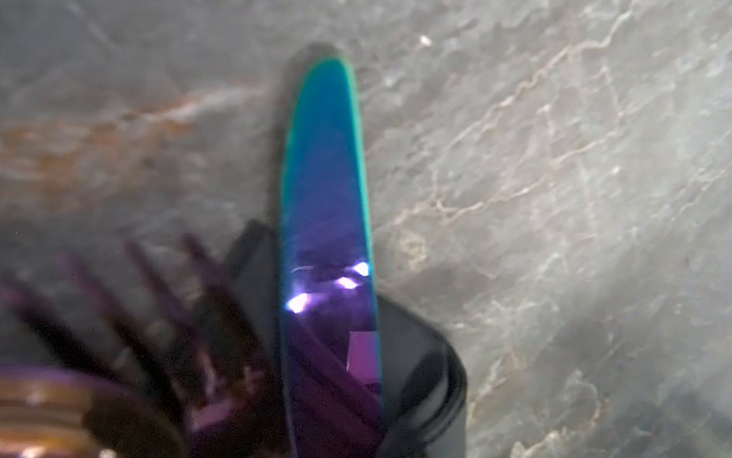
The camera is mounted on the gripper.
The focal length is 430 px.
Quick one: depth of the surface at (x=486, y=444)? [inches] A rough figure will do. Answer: about 4 in
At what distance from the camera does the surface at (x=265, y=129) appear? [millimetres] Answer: about 66 mm
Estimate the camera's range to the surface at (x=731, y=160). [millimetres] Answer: about 115 mm
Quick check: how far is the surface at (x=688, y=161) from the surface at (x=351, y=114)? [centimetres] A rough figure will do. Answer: about 9 cm
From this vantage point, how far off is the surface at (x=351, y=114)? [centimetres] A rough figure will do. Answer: about 7 cm
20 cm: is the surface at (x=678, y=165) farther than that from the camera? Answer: no
